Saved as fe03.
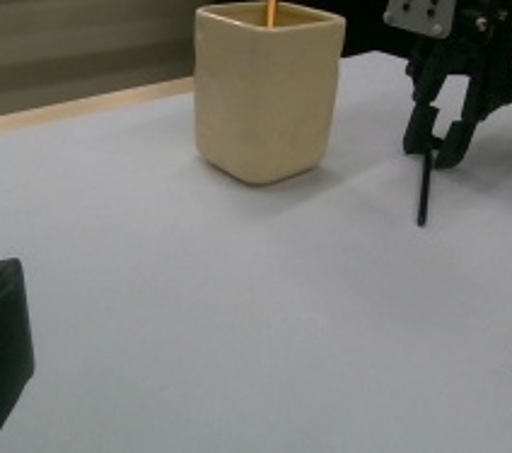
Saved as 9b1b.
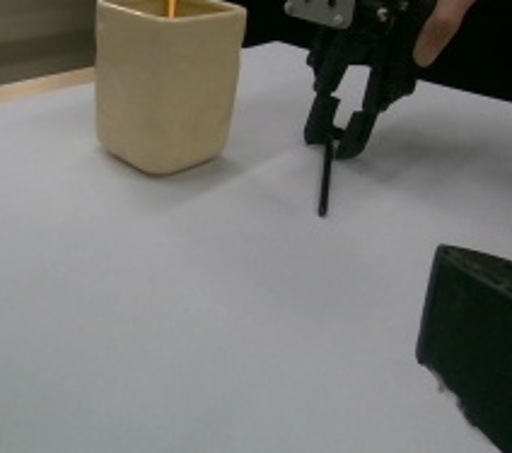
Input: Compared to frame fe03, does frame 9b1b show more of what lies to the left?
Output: no
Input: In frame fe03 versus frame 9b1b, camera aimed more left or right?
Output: left
